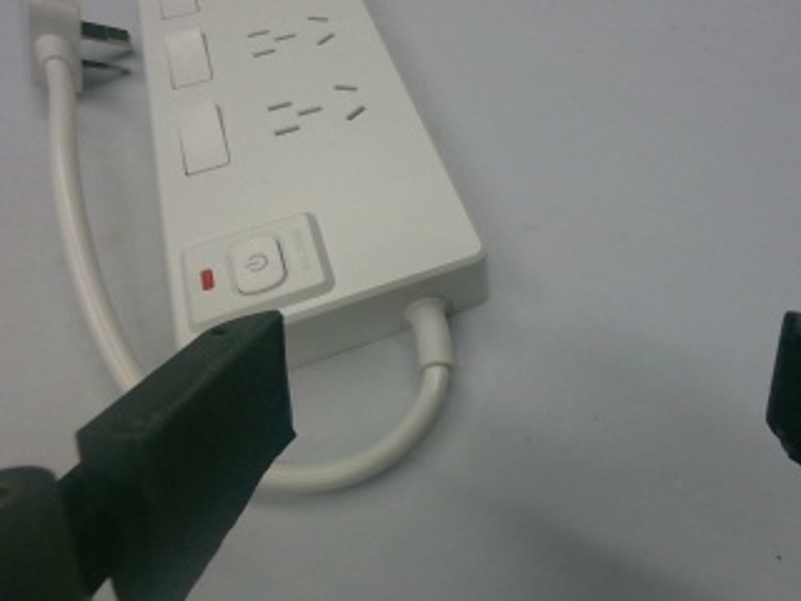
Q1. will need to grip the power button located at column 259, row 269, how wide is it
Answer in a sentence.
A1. Side to side, the width of the power button located at column 259, row 269 is about 0.5 in.

